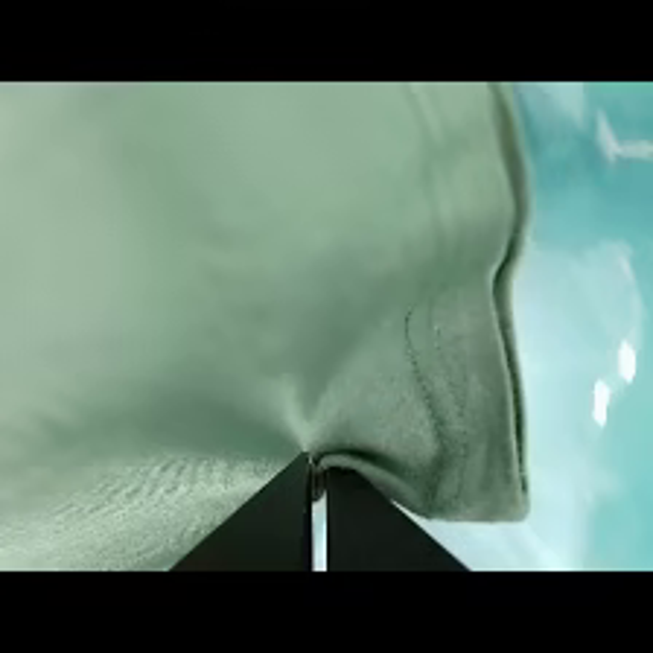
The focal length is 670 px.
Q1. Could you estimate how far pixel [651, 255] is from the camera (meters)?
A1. Roughly 0.237 meters

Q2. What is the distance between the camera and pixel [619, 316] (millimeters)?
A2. Roughly 250 millimeters

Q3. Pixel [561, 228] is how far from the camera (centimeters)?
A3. Roughly 24.5 centimeters

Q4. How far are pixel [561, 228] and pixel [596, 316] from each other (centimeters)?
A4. Roughly 3.7 centimeters

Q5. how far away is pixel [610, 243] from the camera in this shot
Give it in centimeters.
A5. Roughly 24.0 centimeters

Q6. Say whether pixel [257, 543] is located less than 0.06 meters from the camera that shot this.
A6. No

